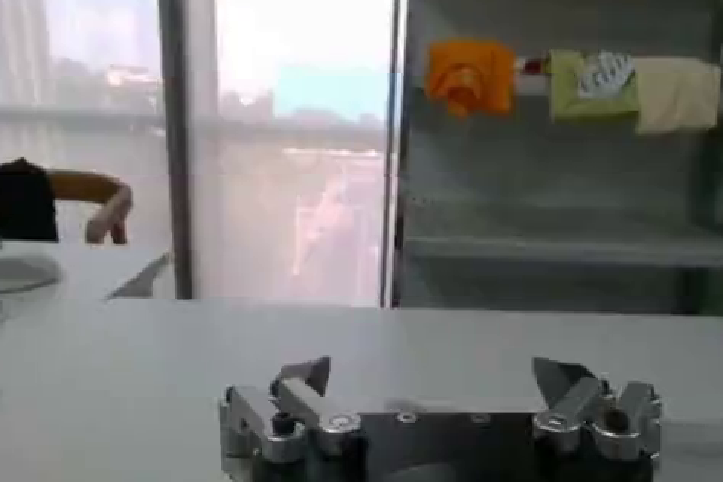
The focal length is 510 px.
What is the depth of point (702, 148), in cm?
147.7
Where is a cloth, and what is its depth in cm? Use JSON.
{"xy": [472, 64], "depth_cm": 103.2}
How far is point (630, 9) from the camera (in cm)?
140.9
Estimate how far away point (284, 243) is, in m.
1.721
